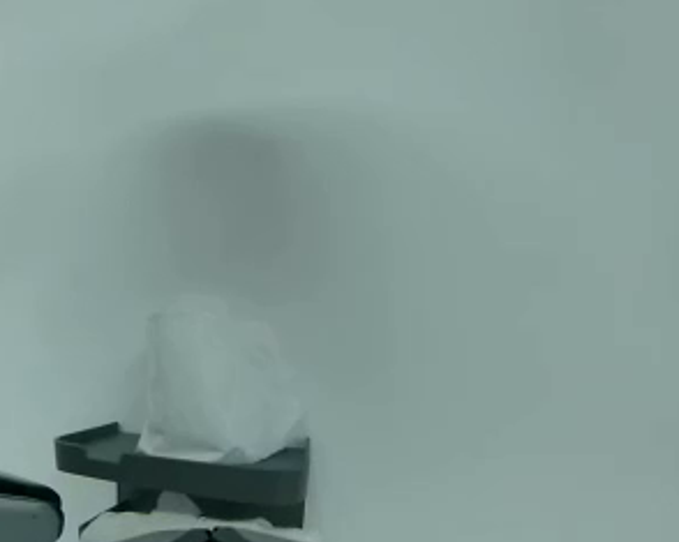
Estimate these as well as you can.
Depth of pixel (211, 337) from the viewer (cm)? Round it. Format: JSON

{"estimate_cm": 20}

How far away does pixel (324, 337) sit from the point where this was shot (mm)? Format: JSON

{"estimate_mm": 272}

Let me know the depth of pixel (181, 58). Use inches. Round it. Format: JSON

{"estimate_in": 14}

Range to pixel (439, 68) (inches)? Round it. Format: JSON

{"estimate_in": 14}

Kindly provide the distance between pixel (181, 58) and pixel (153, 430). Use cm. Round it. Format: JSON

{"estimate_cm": 39}

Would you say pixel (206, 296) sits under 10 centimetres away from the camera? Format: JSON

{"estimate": false}

